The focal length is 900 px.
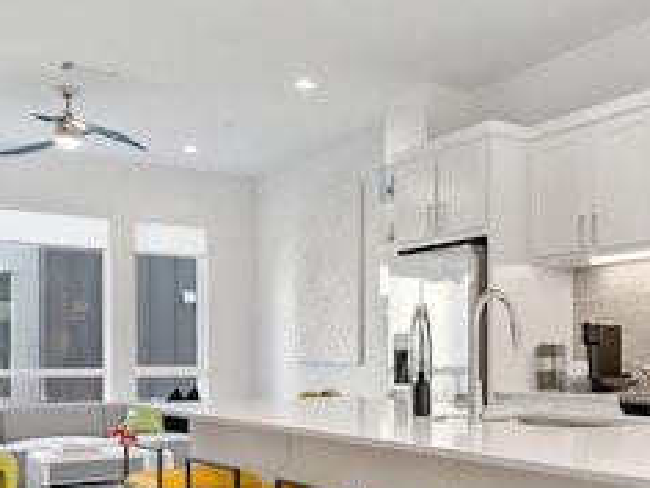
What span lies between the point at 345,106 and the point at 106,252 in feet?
11.1

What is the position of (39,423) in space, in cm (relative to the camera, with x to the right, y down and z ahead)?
(-242, 159, 818)

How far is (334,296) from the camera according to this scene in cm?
823

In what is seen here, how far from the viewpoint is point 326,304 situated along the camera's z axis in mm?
8355

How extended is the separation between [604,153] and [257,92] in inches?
113

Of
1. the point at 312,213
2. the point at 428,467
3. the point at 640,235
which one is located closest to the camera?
the point at 428,467

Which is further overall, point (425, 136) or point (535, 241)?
point (425, 136)

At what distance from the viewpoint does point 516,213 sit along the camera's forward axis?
5267 mm

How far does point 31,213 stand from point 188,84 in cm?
312

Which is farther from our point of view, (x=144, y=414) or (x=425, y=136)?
(x=144, y=414)

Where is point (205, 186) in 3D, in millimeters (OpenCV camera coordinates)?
(-1176, -556, 9799)

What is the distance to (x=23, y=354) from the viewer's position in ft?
29.7

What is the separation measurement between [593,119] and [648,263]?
846 mm

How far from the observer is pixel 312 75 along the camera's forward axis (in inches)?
248

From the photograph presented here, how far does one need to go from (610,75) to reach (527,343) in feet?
5.33

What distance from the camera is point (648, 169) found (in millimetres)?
4424

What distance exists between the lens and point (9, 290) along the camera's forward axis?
9026 mm

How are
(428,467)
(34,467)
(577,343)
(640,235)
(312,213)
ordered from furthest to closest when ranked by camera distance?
1. (312,213)
2. (34,467)
3. (577,343)
4. (640,235)
5. (428,467)

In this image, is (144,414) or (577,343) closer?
(577,343)

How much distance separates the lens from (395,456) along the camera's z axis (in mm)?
2617

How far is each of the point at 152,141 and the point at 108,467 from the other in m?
2.92

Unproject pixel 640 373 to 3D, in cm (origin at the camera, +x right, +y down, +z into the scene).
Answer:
(170, 69, 460)

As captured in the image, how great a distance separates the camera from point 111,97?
7074 mm
